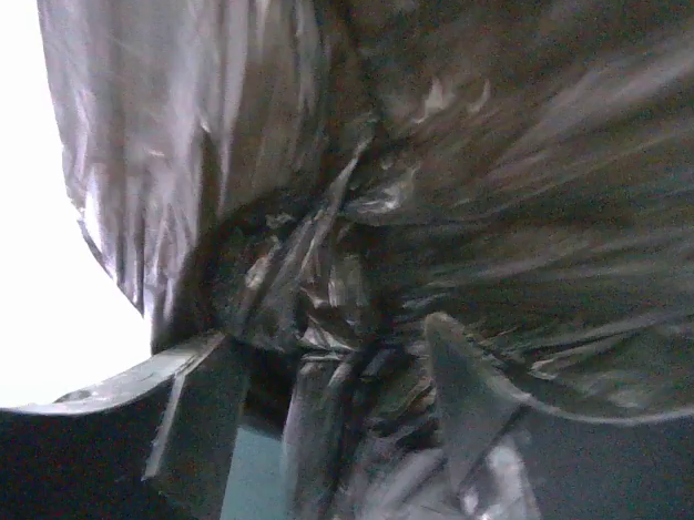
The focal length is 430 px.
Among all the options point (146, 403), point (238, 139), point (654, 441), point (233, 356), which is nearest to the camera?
point (654, 441)

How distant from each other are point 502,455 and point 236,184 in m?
0.079

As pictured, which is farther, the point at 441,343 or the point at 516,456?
the point at 441,343

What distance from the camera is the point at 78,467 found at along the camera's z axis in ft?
0.178

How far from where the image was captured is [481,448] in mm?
94

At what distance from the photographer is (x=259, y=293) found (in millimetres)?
111

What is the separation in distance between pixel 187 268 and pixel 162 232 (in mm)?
11

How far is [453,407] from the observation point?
0.379 ft

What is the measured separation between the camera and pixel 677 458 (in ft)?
0.145

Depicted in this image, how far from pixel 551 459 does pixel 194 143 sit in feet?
0.297

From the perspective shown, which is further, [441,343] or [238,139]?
[441,343]

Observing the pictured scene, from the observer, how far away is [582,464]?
5.5 cm

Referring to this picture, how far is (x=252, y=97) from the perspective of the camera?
0.092m

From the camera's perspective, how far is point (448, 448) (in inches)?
4.75

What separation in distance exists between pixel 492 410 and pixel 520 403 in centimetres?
1.3

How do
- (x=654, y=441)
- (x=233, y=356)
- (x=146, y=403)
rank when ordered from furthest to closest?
(x=233, y=356) > (x=146, y=403) > (x=654, y=441)

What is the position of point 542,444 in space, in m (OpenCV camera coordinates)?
(0.030, 0.028, 0.066)

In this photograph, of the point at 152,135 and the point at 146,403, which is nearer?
the point at 146,403

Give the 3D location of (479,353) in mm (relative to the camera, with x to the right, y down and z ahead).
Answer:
(32, 23, 106)

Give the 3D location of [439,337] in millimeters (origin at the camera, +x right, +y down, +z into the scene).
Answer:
(27, 23, 128)

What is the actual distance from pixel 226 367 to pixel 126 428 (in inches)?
2.06

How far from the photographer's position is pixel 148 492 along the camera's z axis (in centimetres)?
7.1
